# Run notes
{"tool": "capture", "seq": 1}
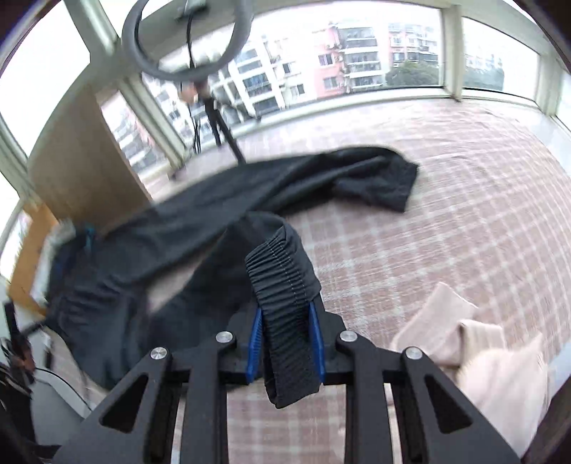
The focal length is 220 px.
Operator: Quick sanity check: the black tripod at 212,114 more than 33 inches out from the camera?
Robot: No
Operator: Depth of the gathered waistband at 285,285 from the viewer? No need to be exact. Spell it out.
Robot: Four inches
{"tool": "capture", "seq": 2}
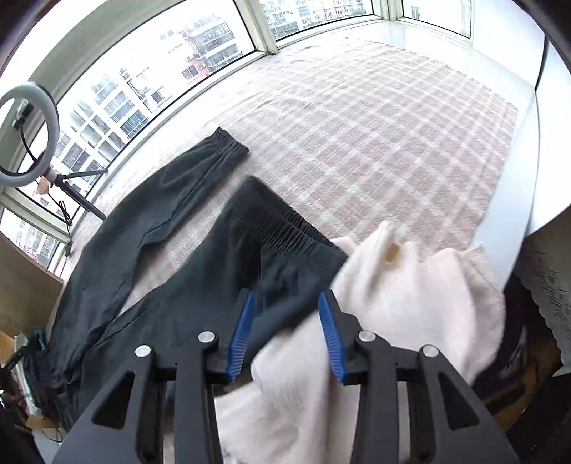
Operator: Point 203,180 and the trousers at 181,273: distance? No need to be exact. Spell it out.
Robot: Six inches
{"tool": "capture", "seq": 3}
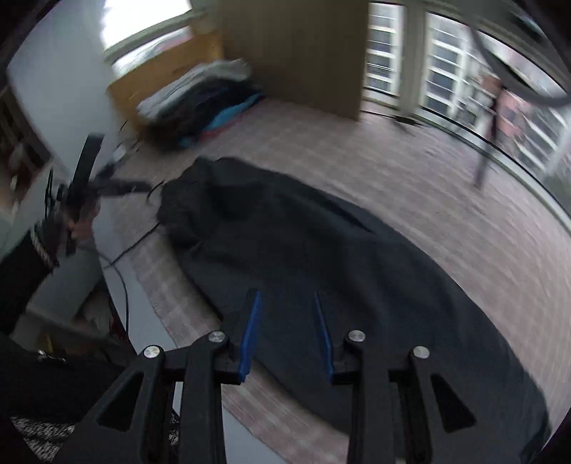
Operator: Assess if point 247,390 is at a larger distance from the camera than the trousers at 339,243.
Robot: No
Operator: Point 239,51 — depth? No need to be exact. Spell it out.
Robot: Nineteen inches
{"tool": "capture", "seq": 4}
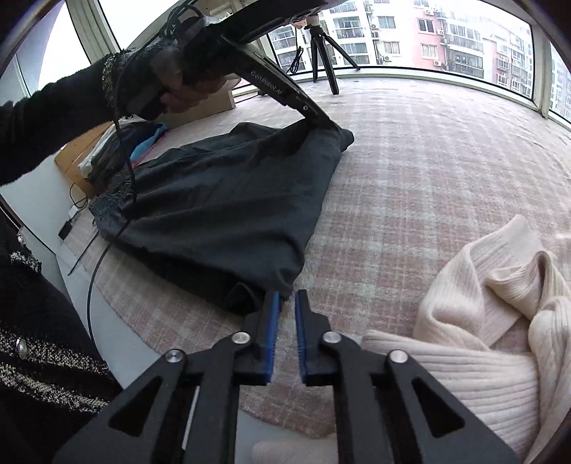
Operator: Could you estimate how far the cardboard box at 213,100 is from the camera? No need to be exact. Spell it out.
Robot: Twenty-one inches
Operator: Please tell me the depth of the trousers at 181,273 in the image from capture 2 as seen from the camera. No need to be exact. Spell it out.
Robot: Nine inches
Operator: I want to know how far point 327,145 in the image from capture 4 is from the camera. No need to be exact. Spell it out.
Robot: Eight inches
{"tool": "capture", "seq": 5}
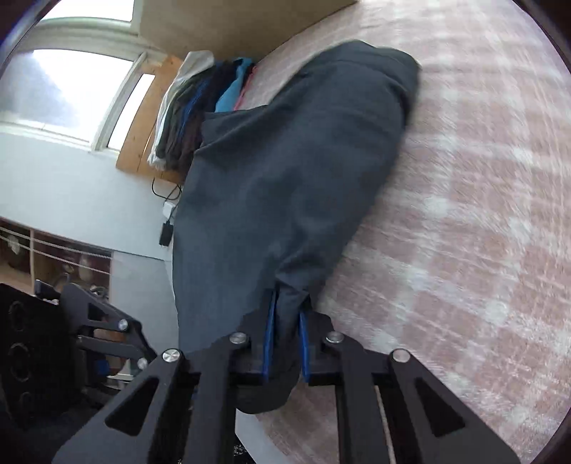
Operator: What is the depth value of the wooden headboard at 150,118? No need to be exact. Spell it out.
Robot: Twenty inches
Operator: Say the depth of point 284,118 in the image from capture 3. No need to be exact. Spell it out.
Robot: Eighteen inches
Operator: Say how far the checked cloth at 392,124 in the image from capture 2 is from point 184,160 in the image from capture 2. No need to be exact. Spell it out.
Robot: Thirteen inches
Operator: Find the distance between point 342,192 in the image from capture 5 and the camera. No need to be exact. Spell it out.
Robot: Four inches
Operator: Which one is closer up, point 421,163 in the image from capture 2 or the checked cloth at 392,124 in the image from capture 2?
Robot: Point 421,163 in the image from capture 2
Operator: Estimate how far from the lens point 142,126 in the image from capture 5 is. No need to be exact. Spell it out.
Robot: Twenty inches
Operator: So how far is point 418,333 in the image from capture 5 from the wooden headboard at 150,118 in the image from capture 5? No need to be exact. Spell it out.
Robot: Thirty-one inches
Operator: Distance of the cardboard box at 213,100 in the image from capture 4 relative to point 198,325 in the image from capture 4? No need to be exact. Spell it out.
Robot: Twenty-five inches
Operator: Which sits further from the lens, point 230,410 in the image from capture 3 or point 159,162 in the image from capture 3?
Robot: Point 159,162 in the image from capture 3
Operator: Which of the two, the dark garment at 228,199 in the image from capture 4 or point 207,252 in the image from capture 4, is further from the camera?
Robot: The dark garment at 228,199 in the image from capture 4
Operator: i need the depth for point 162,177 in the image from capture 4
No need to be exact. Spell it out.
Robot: Twelve inches
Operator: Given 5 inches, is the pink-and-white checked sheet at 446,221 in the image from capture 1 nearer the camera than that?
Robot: No
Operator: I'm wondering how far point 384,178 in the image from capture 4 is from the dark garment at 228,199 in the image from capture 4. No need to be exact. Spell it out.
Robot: Six inches
